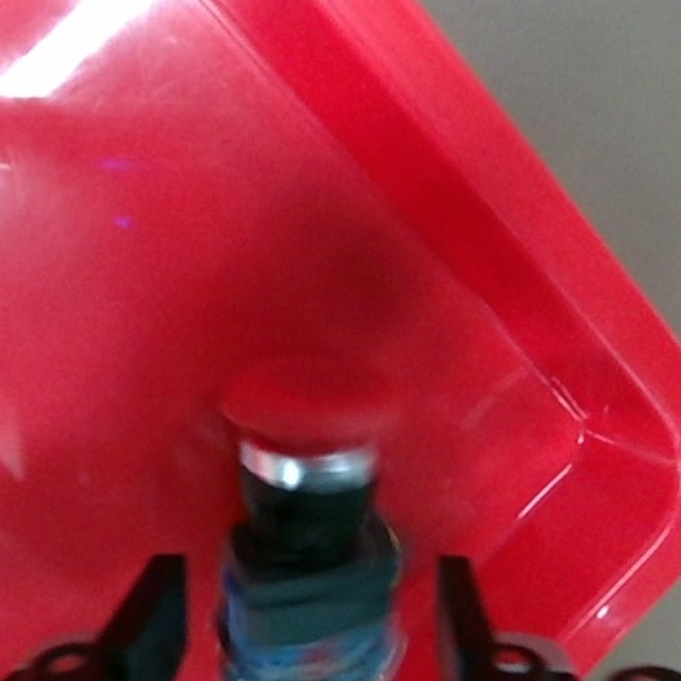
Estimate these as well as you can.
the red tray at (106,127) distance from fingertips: 10.8 centimeters.
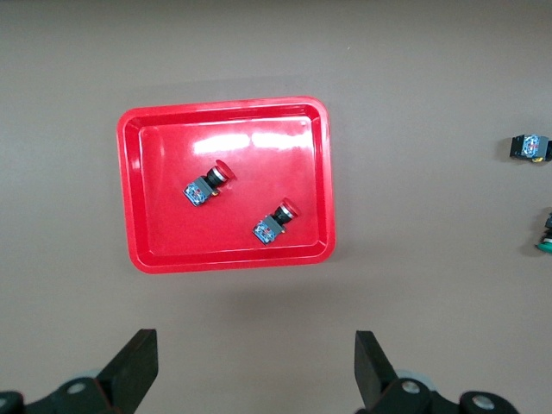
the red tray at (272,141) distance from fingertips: 41.8 centimeters.
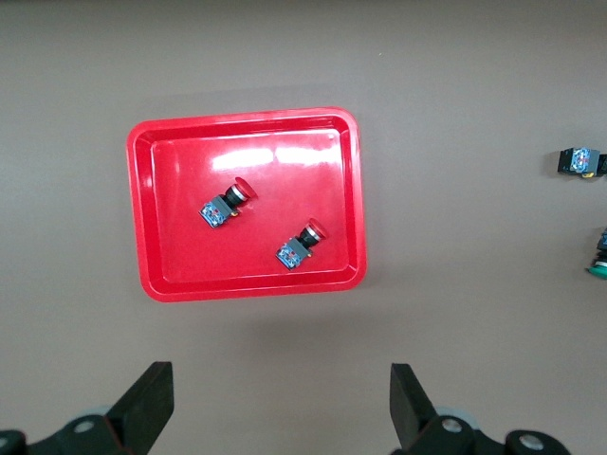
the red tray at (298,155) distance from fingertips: 42.0 centimeters.
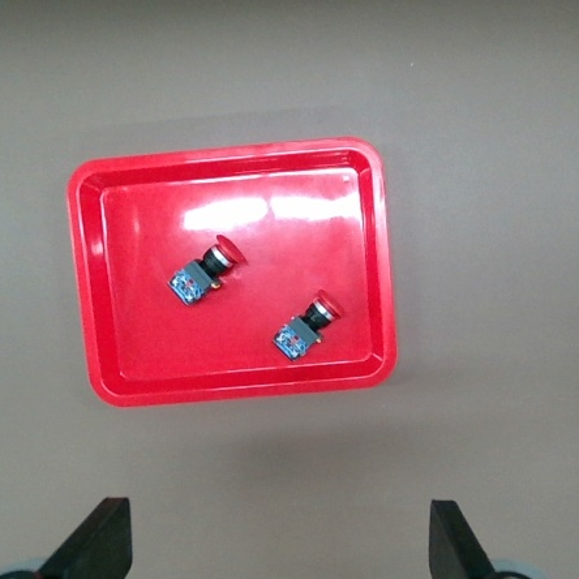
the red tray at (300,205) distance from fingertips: 42.8 centimeters.
